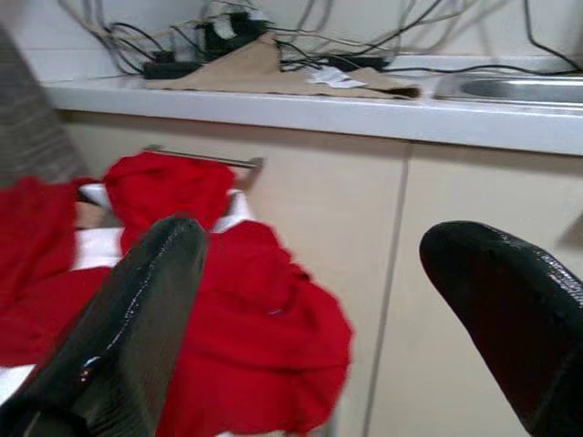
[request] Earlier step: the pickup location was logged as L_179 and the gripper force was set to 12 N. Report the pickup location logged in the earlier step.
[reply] L_179
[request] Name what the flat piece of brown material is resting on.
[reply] The white countertop
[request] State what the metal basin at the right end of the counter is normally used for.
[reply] Washing things
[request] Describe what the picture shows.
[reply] Two dark gripper fingers are in front of a pile of red and white cloth beside pale cabinets, with a counter above holding tangled cables and part of a metal sink.
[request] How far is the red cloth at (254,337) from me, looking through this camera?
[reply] Around 24.3 cm
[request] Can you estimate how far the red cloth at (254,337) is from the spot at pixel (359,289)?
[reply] Around 28.7 cm
